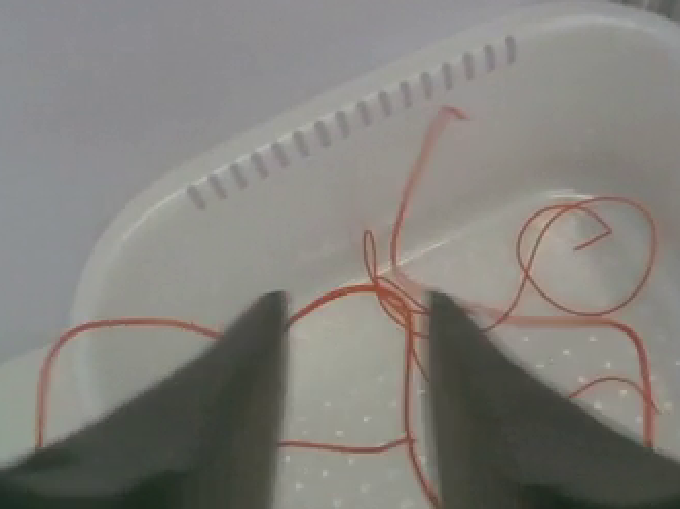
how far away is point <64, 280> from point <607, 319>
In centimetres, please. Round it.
Straight line: 33 centimetres.
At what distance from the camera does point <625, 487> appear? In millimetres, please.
It's about 66 millimetres away.
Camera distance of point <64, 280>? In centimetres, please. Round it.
Depth: 48 centimetres.
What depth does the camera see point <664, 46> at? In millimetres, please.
About 394 millimetres from the camera.
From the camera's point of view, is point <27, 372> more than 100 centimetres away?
no
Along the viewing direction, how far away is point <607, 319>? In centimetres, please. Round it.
The camera is 49 centimetres from point <607, 319>.
